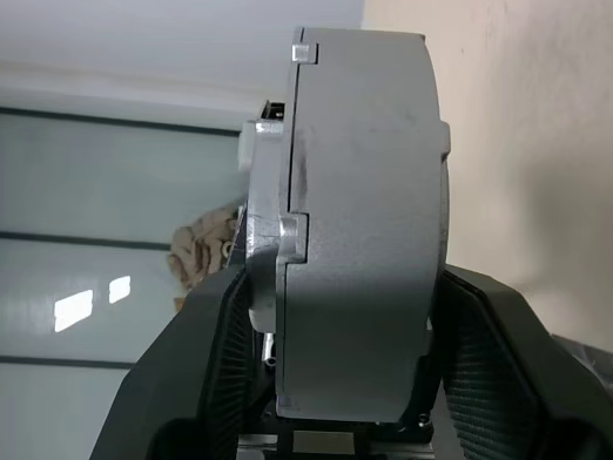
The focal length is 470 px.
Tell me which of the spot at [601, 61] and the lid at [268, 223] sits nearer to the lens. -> the lid at [268, 223]
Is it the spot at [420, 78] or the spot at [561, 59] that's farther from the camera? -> the spot at [561, 59]
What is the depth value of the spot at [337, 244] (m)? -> 0.080 m
